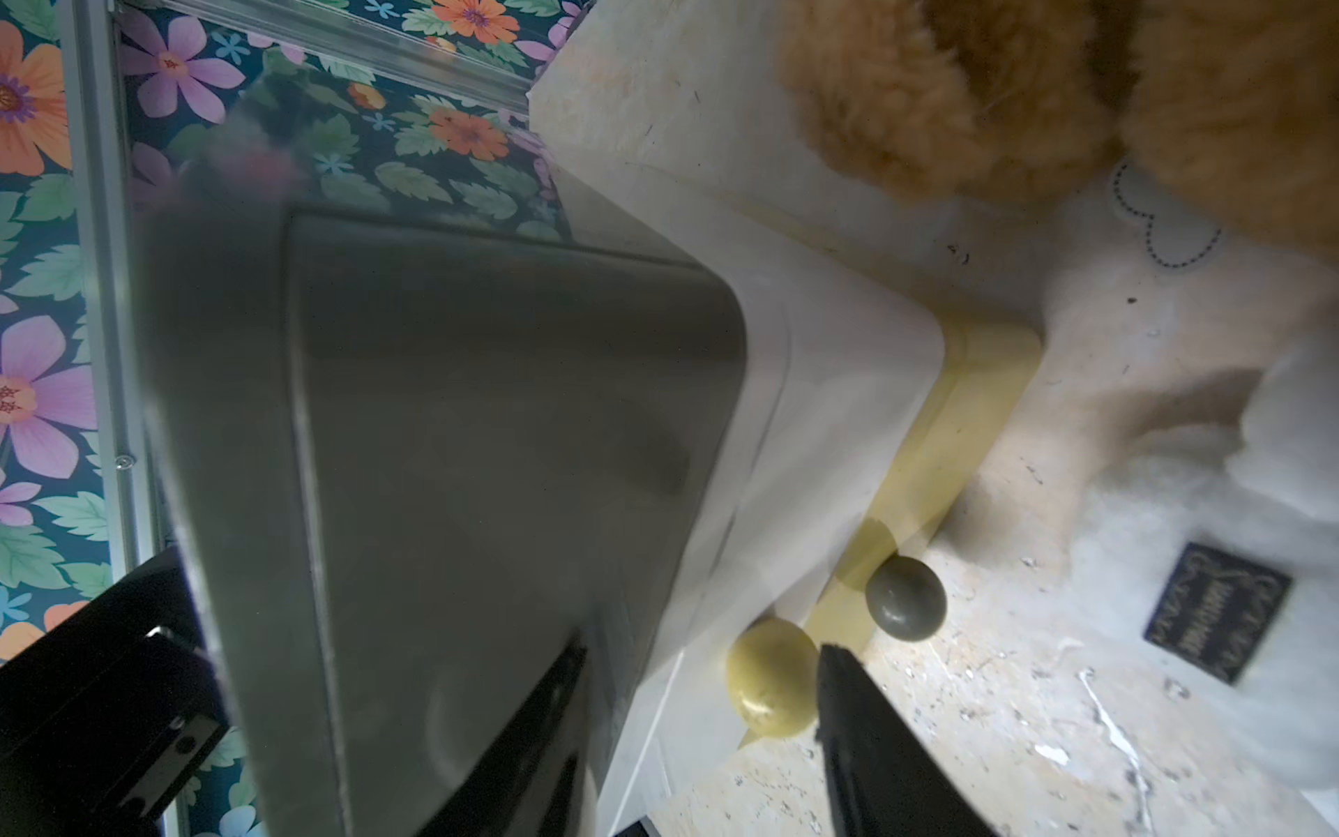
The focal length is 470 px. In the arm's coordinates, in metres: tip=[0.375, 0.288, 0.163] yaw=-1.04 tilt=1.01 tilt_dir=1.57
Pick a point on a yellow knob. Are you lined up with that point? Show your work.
Yellow knob: pixel (774, 652)
Where the gripper would land if lowered straight down: (1008, 543)
Error right in the image: about -0.014 m
Error up in the image: about -0.012 m
Image right, in the arm's axes = (cos(yaw), sin(yaw)) = (cos(-1.04), sin(-1.04)) = (0.506, -0.862)
Image up, in the arm's axes = (-sin(yaw), cos(yaw)) = (0.862, 0.506)
Move = error right * image right + error up * image up = -0.014 * (0.506, -0.862) + (-0.012) * (0.862, 0.506) = (-0.017, 0.006) m
Goal = tip + move = (0.375, 0.288) + (-0.017, 0.006) = (0.358, 0.294) m
Distance to move = sqrt((-0.017)^2 + 0.006^2) = 0.018 m
Lined up (within 0.02 m)? 0.018 < 0.02, so yes
